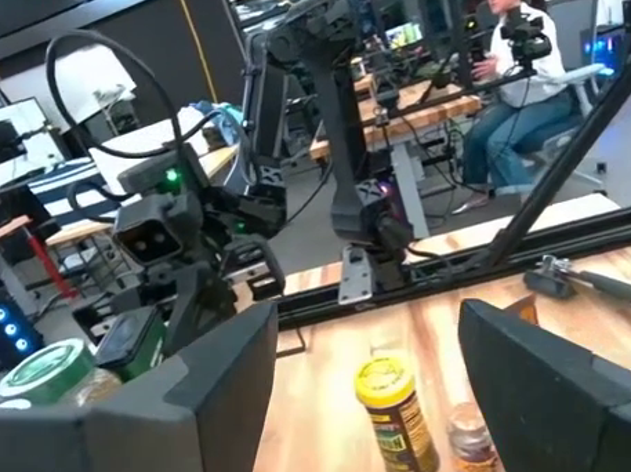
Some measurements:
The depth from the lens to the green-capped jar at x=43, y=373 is 22.8 centimetres.
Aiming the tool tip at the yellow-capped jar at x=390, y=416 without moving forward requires 3.3 centimetres right and 19.2 centimetres down.
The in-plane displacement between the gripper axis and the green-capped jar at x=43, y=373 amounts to 16.0 centimetres left and 8.4 centimetres down.
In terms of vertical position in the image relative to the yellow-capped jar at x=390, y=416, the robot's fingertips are further up.
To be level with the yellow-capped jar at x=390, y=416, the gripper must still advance 18.9 centimetres.
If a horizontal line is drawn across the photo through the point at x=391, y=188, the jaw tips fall below it.
